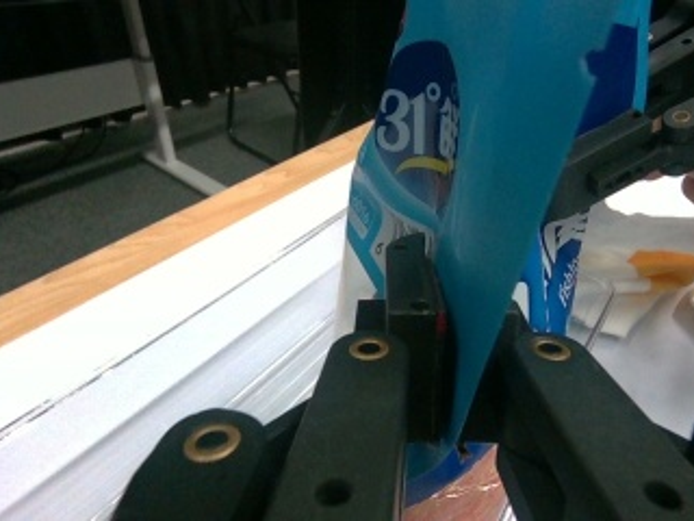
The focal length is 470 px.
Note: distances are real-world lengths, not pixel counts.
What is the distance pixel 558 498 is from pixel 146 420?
0.823 ft

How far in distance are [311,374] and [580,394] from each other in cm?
23.8

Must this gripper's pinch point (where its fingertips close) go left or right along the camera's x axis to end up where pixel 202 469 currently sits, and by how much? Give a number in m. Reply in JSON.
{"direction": "left", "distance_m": 0.036}

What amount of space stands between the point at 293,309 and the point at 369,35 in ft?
4.385

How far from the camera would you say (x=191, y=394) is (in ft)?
0.910

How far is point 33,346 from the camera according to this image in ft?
1.010

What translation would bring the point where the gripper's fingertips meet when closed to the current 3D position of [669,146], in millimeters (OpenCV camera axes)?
(77, -42, 21)

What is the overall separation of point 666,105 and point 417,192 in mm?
107

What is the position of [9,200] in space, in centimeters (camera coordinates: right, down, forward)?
(-109.3, -19.5, 162.8)

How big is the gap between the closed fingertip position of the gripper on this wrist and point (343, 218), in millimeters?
317

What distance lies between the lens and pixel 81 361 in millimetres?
297

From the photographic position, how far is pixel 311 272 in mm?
366

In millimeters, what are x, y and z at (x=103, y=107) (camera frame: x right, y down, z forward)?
(-796, -503, 1615)

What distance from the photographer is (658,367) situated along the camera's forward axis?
285 mm

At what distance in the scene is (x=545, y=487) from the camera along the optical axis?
0.210ft

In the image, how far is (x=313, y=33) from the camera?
4.740 feet

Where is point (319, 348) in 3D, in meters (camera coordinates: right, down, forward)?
(-0.017, 0.056, 0.305)

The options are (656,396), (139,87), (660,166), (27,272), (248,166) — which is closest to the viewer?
(660,166)

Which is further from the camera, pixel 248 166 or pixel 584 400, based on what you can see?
pixel 248 166

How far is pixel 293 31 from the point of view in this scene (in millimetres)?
1657

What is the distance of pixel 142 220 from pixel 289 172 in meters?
1.172

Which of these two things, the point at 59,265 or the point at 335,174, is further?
the point at 59,265

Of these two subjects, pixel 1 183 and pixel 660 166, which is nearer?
pixel 660 166

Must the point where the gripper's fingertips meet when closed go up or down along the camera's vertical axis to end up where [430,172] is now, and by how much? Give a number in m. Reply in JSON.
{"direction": "up", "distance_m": 0.029}

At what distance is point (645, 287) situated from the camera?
0.299 meters

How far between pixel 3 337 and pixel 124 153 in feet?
5.778

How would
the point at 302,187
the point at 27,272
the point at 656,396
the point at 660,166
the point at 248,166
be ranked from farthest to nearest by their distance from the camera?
the point at 248,166, the point at 27,272, the point at 302,187, the point at 656,396, the point at 660,166
